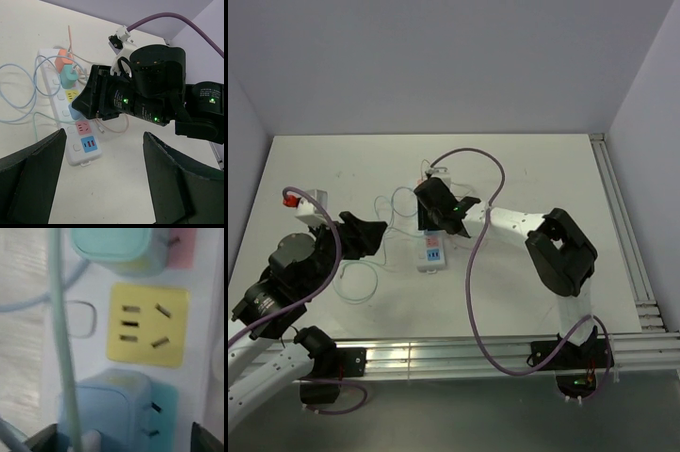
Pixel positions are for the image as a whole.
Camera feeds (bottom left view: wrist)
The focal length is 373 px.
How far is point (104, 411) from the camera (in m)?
0.13
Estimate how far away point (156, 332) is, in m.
0.17
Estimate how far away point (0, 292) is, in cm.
20.3
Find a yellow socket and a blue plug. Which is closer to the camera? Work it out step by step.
Yellow socket: at (150, 327), depth ≈ 17.3 cm
Blue plug: at (111, 433), depth ≈ 13.1 cm
Comparison: 13.1 < 17.3
Closer: blue plug
